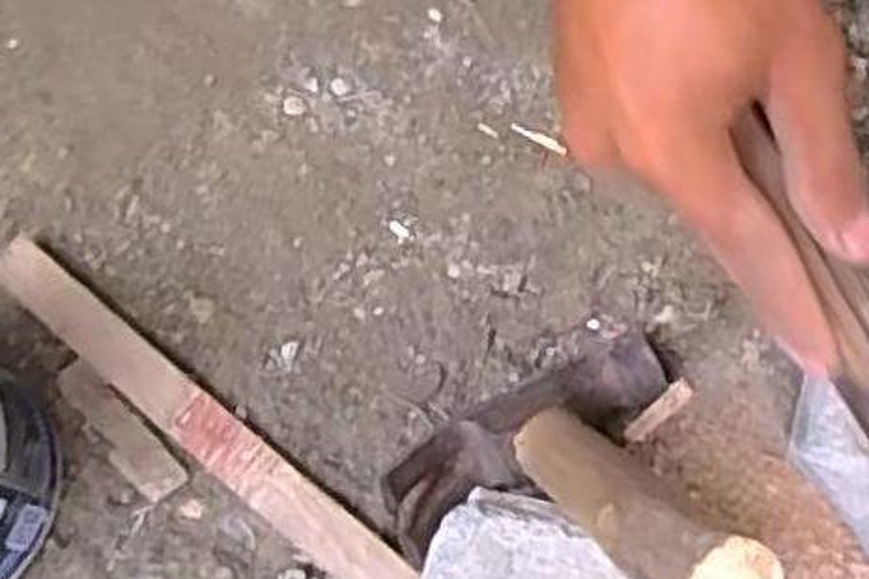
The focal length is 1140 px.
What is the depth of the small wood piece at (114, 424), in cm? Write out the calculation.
Endpoints: (62, 368), (172, 495)
True size ≈ 7.1 cm
Size in pixels = sqrt((172 - 62)^2 + (495 - 368)^2) = 168 px
Depth = focal length * true size / size in pixels = 1140 * 7.1 / 168 = 48.2 cm
